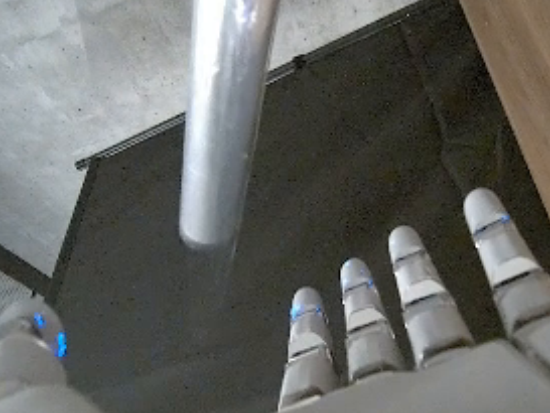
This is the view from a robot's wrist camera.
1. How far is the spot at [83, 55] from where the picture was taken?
1125 millimeters
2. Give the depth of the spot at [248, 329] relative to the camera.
639 millimeters
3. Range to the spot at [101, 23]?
1072 millimeters
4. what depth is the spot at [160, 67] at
1147 millimeters
